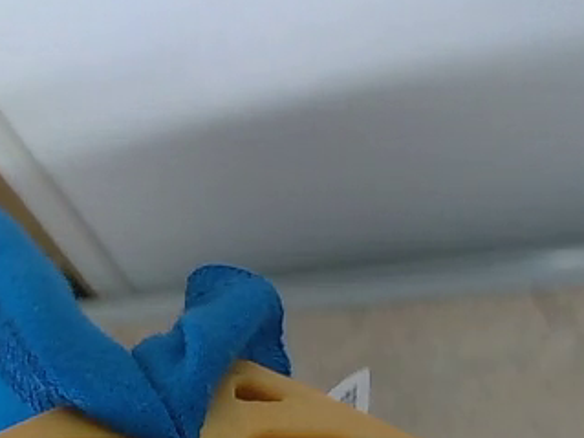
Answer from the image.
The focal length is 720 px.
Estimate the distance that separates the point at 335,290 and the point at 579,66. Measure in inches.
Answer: Approx. 12.4 inches.
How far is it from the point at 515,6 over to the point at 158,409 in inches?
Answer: Approx. 22.7 inches.
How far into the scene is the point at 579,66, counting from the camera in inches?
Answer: Approx. 24.3 inches.
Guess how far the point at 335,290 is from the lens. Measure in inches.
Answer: Approx. 30.3 inches.
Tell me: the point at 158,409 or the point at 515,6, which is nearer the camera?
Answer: The point at 158,409.
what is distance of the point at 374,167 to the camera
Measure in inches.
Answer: Approx. 29.0 inches.
